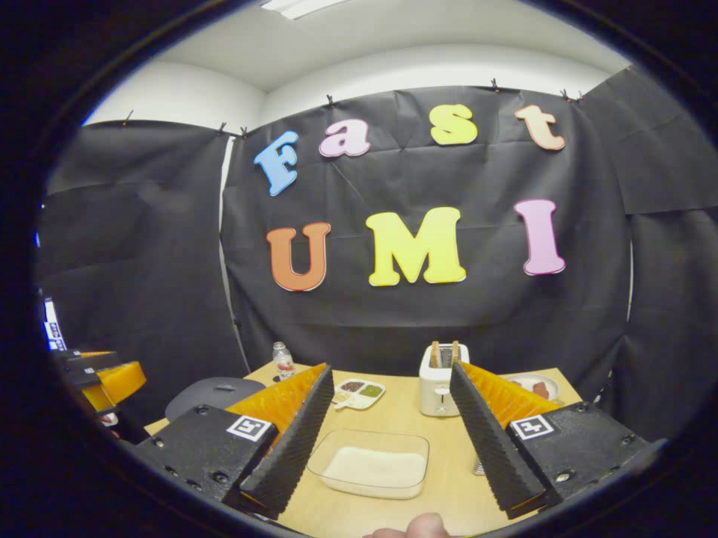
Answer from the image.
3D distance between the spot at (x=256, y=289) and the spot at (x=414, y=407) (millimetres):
833
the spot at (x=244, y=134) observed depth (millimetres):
925
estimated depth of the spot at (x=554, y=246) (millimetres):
654
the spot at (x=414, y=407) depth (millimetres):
548
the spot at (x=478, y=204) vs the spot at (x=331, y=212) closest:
spot at (x=478, y=204)
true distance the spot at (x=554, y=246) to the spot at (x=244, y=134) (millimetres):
1496
